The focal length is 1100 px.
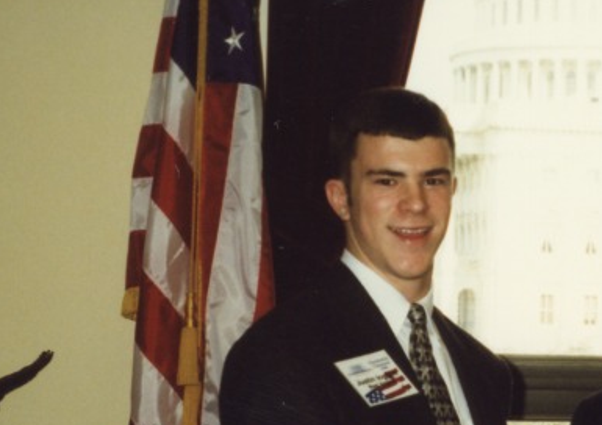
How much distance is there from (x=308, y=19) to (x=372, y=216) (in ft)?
2.53

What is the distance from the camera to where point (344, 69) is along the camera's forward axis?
8.61 ft

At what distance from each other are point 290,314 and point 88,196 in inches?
37.6

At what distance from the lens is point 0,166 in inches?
107

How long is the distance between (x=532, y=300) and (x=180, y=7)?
1.13 meters

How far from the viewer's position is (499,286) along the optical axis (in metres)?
2.78

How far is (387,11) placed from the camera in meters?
2.63

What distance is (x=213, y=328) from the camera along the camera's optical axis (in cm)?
246

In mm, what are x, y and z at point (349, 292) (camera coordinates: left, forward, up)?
(-87, 1955, -144)

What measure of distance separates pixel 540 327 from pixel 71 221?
3.91 ft

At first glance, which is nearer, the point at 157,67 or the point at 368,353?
the point at 368,353

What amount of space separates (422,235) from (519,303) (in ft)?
2.85

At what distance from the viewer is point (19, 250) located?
8.85ft

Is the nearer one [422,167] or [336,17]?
[422,167]

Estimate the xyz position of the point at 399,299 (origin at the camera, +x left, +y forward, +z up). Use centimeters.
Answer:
(-18, 200, -16)

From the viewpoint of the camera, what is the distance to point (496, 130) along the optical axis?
2.79 meters

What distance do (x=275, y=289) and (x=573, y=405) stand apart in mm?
812

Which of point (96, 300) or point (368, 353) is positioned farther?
point (96, 300)

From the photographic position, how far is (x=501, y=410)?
2118 mm

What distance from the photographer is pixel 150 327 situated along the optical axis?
2.46m

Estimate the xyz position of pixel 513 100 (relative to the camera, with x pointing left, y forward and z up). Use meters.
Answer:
(-0.54, 2.79, 0.29)
